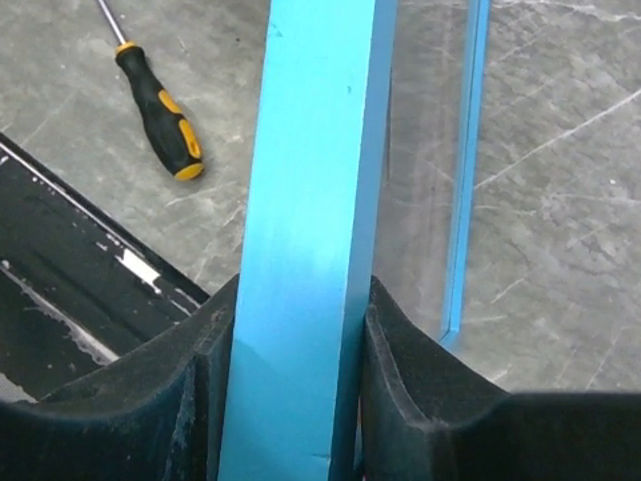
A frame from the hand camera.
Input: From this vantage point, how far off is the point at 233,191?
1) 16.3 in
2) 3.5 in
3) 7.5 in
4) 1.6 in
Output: 1) 16.3 in
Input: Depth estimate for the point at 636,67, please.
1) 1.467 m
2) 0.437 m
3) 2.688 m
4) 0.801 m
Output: 2) 0.437 m
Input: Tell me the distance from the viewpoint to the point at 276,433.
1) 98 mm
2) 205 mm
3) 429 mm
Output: 1) 98 mm
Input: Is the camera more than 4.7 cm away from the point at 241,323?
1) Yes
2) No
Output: 1) Yes
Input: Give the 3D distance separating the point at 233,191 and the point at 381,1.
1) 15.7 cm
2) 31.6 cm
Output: 2) 31.6 cm
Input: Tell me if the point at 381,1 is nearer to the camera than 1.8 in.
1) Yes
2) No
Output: 2) No
